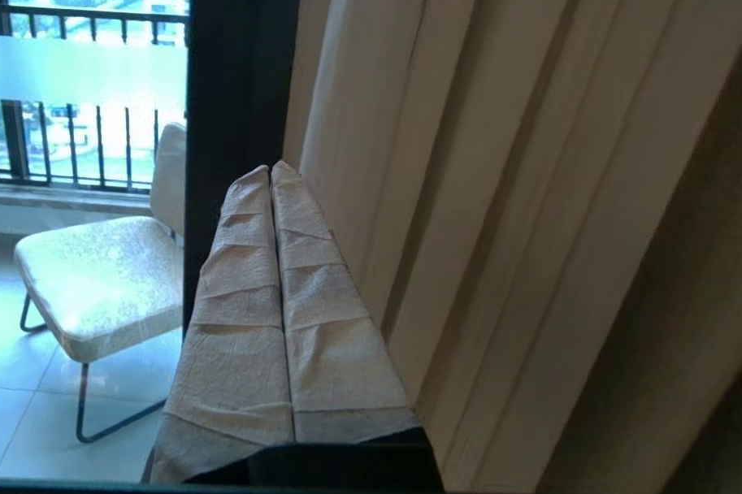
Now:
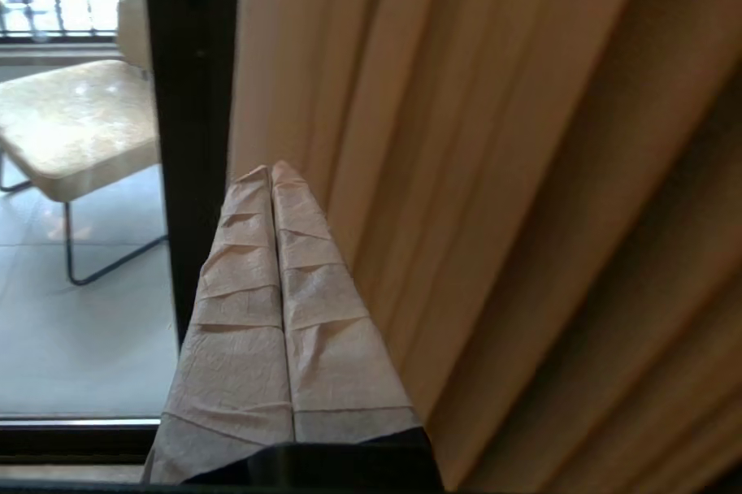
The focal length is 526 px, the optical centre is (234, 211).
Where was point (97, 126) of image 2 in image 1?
[123, 286]
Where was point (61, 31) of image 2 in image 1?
[100, 179]
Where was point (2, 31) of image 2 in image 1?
[48, 175]
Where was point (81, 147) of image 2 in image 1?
[106, 309]
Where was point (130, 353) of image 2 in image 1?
out of view
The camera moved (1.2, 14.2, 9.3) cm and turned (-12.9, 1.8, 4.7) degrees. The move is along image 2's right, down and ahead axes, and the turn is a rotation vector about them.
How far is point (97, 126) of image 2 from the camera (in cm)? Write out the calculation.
Same point in image 1: (123, 286)
Lens distortion: small
With the camera's turn undone = (123, 286) rotated by (12.9, -1.8, -4.7) degrees = (108, 177)
Shift in y = 177 - 126 = 51 px
Pixels from centre = 177 - 211 = -34 px
Depth = (focal length · move down - pixels from centre · move ahead) / shift = (526 · 14.2 - (-34) · 9.3) / 51 = (7469.2 - (-316.2)) / 51 = 7785.4 / 51 = 152.7 cm
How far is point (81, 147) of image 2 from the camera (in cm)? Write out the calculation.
Same point in image 1: (106, 309)
Lens distortion: small
With the camera's turn undone = (106, 309) rotated by (12.9, -1.8, -4.7) degrees = (94, 201)
Shift in y = 201 - 147 = 54 px
Pixels from centre = 201 - 211 = -10 px
Depth = (focal length · move down - pixels from centre · move ahead) / shift = (526 · 14.2 - (-10) · 9.3) / 54 = (7469.2 - (-93)) / 54 = 7562.2 / 54 = 140.0 cm
